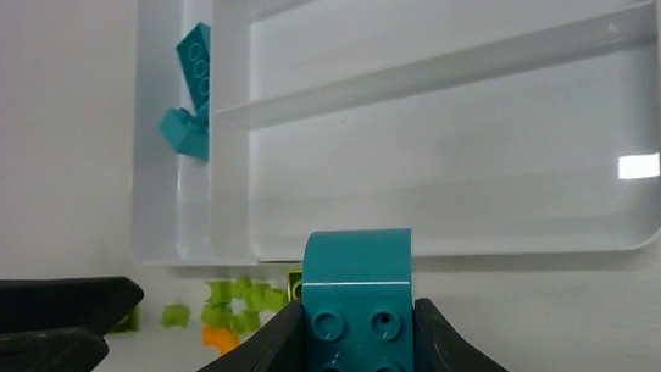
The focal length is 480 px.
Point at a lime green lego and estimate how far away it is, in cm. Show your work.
Pixel: (245, 322)
Edge pixels: (230, 325), (259, 320)
Span in pixels = sqrt((259 - 230)**2 + (325 - 320)**2) = 29 px
Real span ~ 2.2 cm
Distance from the camera = focal length * real span / span in pixels = 480 * 2.2 / 29 = 36.4 cm
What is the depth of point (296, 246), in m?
0.326
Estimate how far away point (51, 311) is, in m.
0.207
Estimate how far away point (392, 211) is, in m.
0.290
